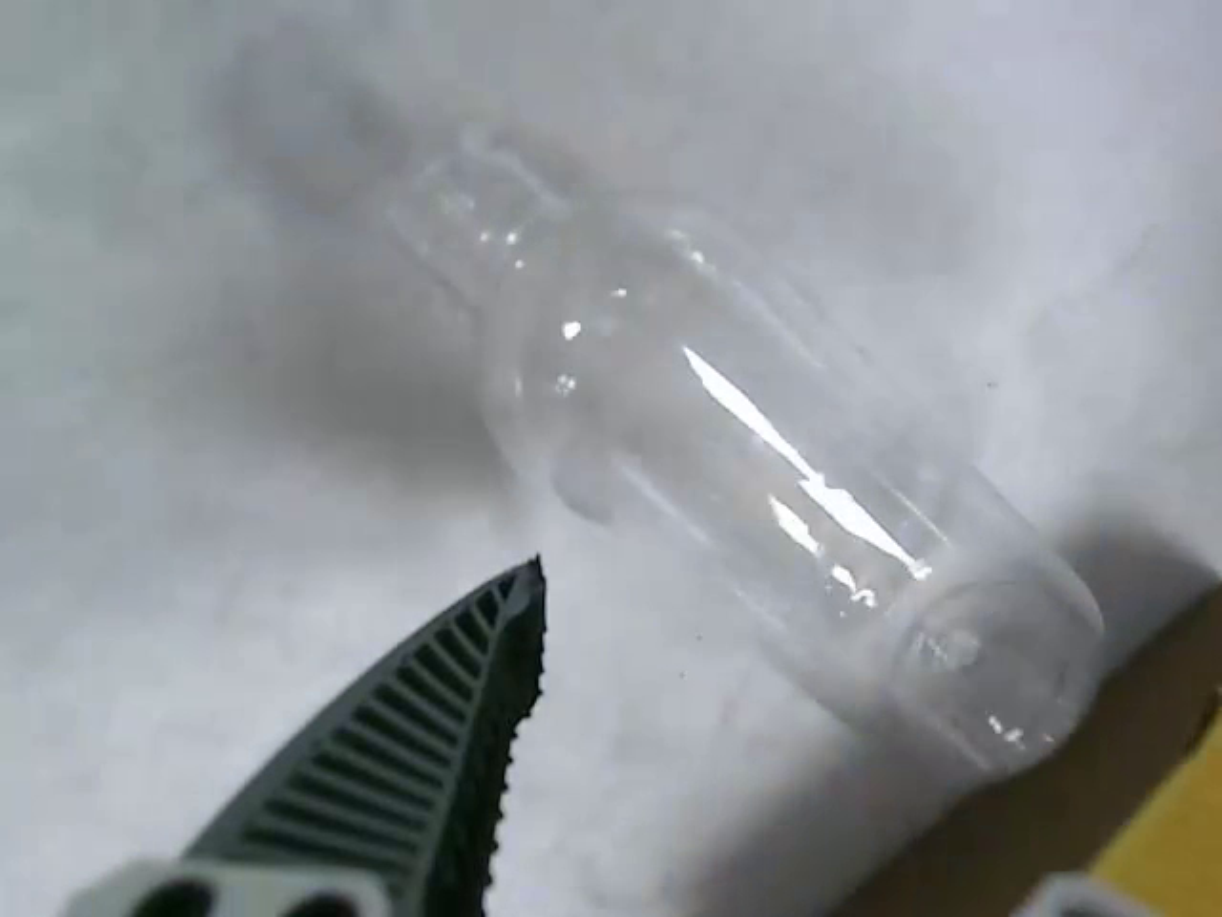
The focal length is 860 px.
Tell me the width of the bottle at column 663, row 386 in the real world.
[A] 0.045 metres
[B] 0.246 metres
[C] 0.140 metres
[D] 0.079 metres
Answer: [A]
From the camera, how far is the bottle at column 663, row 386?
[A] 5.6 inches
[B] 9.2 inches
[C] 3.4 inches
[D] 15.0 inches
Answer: [A]
